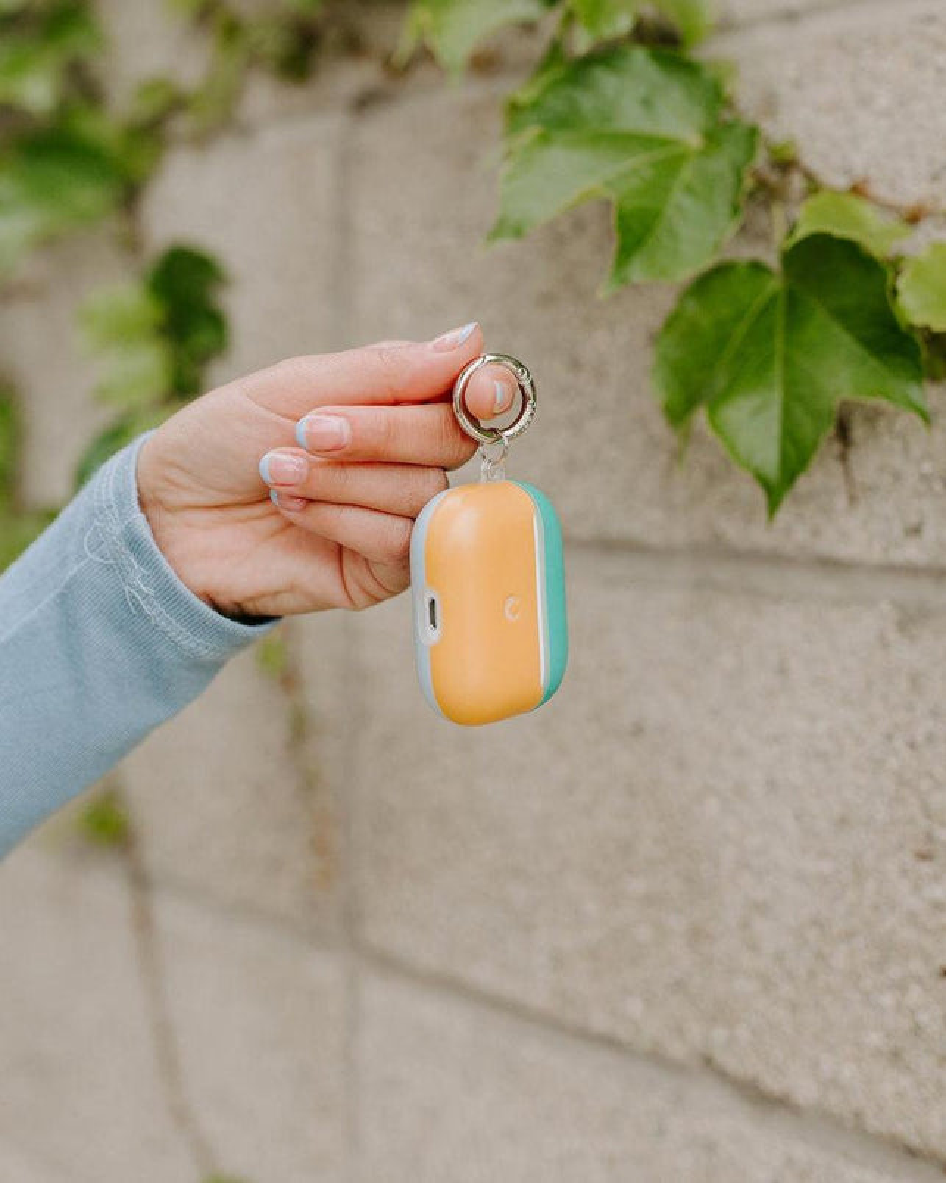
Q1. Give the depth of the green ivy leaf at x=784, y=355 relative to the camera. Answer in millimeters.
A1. 526 mm

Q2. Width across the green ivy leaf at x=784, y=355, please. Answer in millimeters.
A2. 75 mm

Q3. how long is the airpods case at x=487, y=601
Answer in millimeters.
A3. 63 mm

